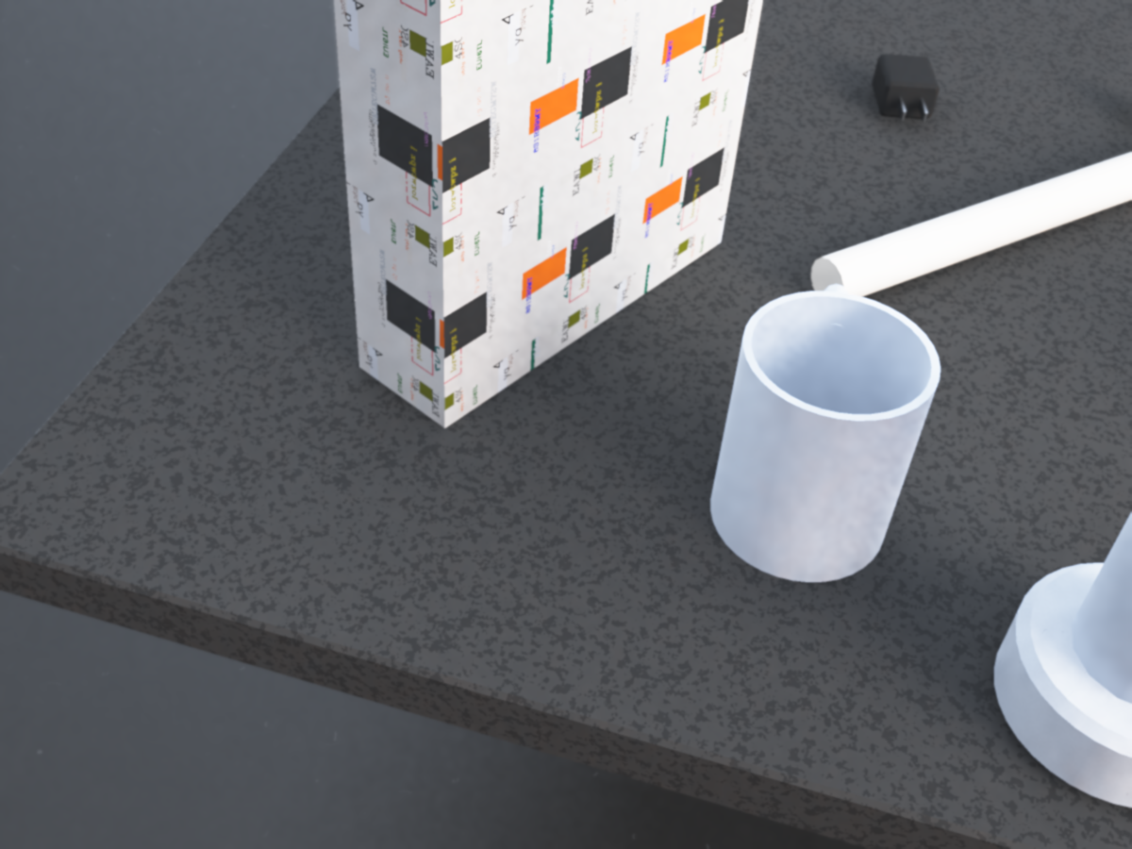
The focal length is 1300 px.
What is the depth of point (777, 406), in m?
0.461
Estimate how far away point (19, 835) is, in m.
1.061
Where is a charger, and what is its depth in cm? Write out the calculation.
Position in the image: (905, 86)
Endpoints: (871, 85), (938, 90)
Apparent size = √((938 − 871)² + (90 − 85)²) = 67 px
Real size ≈ 4.0 cm
Depth = focal length × real size / apparent size = 1300 × 4.0 / 67 = 77.6 cm
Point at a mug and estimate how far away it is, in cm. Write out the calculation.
Position in the image: (810, 459)
Endpoints: (766, 571), (862, 297)
Apparent size = √((862 − 766)² + (571 − 297)²) = 290 px
Real size ≈ 11.3 cm
Depth = focal length × real size / apparent size = 1300 × 11.3 / 290 = 50.7 cm
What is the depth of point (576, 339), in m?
0.609
